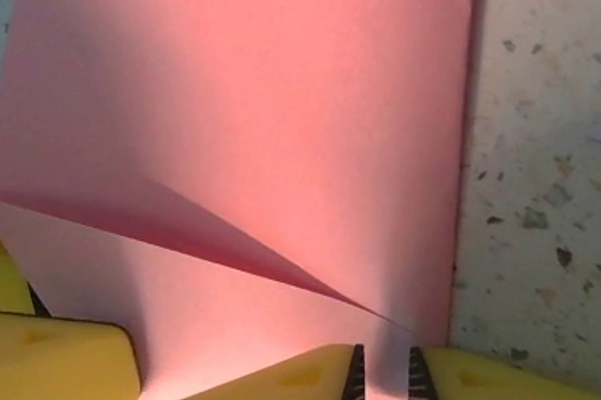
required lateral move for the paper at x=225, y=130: left
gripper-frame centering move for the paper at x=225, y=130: 2.6 centimetres left and 3.0 centimetres up
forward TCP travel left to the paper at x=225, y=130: 2.1 centimetres
